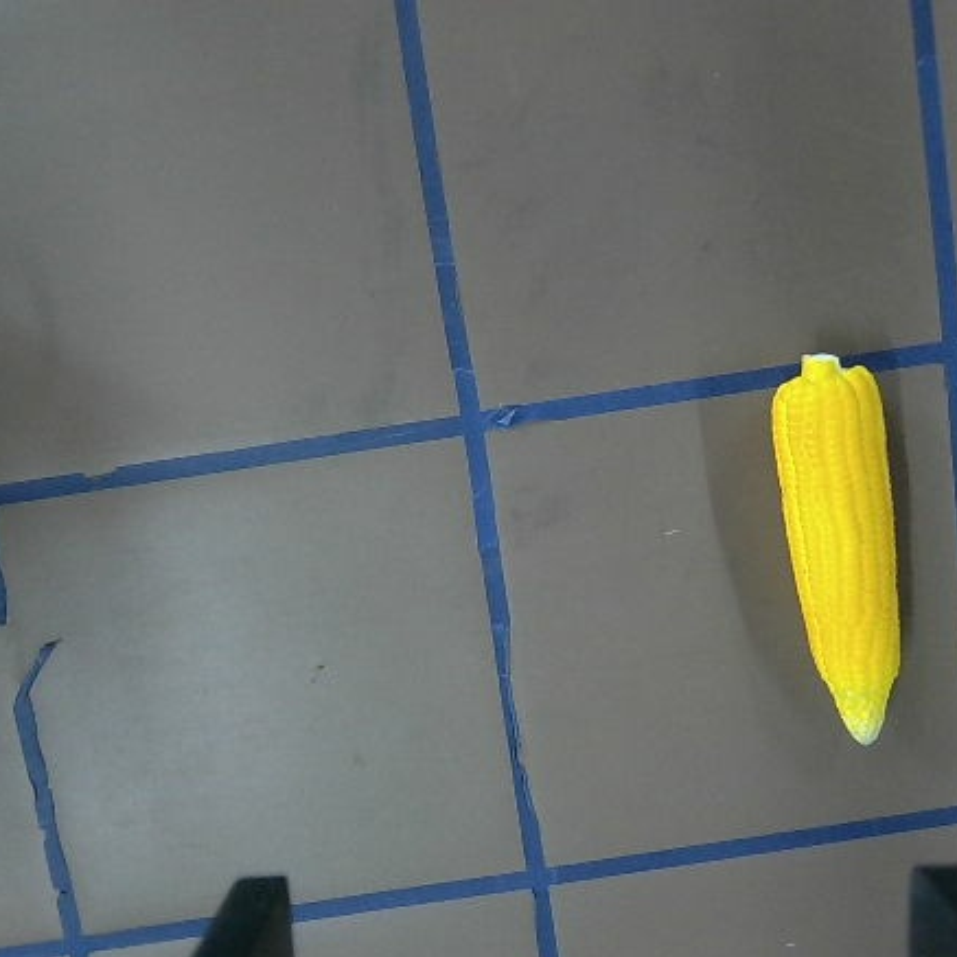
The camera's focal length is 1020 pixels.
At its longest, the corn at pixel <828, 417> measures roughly 185 mm.
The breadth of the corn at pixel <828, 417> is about 46 mm.
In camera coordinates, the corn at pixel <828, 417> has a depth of 452 mm.
